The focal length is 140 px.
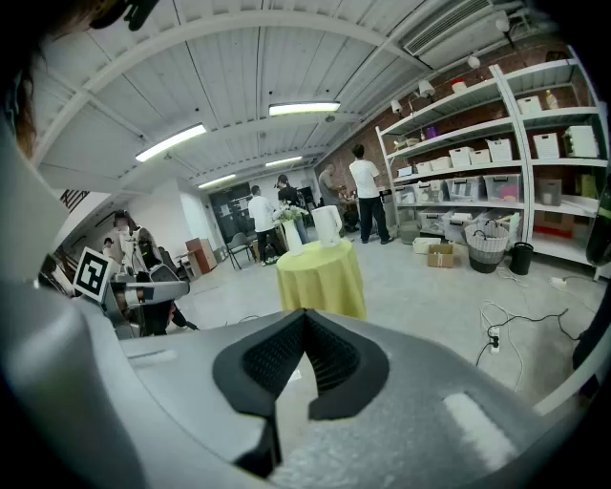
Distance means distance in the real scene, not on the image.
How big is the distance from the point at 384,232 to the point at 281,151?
3.846 m

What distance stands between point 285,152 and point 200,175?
2766 millimetres

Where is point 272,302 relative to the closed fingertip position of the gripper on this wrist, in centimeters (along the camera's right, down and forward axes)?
(-39.3, 65.5, 147.6)

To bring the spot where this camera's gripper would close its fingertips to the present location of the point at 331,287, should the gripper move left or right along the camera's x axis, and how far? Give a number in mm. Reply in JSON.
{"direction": "right", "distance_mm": 133}

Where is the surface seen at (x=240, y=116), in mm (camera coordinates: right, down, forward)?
(-1175, -2194, 1927)

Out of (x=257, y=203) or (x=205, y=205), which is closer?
(x=257, y=203)

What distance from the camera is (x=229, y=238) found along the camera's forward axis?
200.94 inches

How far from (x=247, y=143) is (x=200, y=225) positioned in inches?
108.40

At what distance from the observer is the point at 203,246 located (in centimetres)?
344.5

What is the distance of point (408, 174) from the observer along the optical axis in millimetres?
1961

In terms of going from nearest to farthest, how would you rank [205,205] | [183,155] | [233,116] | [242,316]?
1. [242,316]
2. [233,116]
3. [183,155]
4. [205,205]

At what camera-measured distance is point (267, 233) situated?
2.696 meters

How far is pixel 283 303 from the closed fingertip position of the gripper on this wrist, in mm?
870

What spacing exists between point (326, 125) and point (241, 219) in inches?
164.17

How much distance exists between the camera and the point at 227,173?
3.883 metres

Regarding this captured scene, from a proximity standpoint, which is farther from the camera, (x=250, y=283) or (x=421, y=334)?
(x=250, y=283)

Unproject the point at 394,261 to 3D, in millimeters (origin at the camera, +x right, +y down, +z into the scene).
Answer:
(1119, 250, 1662)

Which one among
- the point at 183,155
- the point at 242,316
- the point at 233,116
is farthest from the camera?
the point at 183,155

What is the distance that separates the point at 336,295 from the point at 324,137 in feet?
14.964

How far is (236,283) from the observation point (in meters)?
2.371

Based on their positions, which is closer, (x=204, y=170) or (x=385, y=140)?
(x=385, y=140)

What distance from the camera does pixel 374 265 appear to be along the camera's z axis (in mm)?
1744

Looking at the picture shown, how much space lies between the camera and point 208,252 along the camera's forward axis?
11.946ft

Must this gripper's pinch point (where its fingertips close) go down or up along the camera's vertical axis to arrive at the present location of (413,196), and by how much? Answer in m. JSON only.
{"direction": "up", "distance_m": 0.713}

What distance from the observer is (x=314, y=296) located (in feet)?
2.356

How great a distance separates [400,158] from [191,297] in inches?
183.77

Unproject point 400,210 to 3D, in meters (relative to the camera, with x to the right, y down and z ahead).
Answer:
(1.707, -0.566, 2.332)
